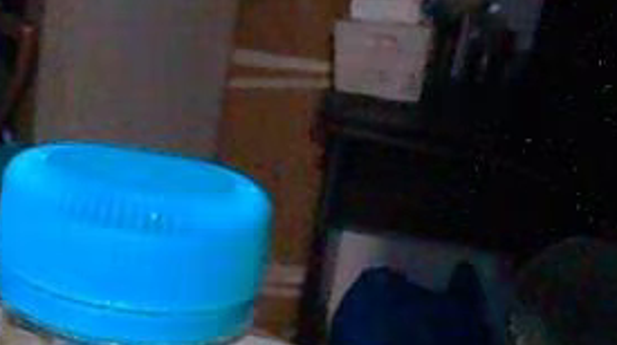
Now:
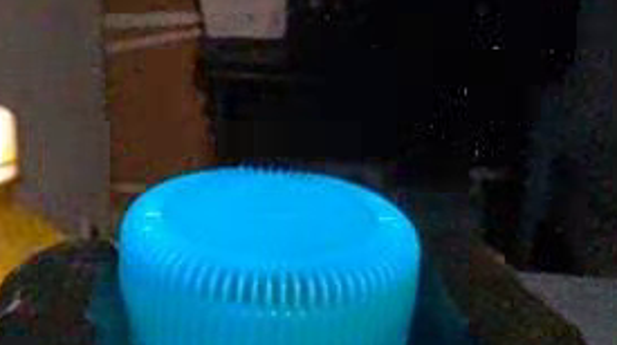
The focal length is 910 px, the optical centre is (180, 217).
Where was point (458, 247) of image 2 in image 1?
on the gripper
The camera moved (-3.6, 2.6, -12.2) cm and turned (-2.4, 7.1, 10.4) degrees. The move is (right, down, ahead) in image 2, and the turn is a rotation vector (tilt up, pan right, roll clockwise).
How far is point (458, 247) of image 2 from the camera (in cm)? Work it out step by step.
In image 1: it moves with the camera, so can't triangulate
Estimated depth ≈ 9.0 cm
